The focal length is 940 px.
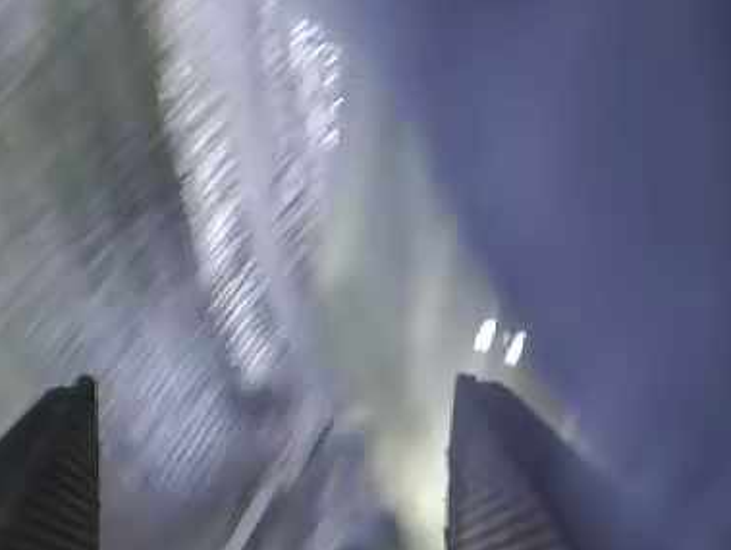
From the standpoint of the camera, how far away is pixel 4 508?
0.084m

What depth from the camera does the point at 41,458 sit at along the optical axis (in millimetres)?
93

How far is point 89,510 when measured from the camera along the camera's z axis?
0.109m

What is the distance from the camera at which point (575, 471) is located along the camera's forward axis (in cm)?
9.4
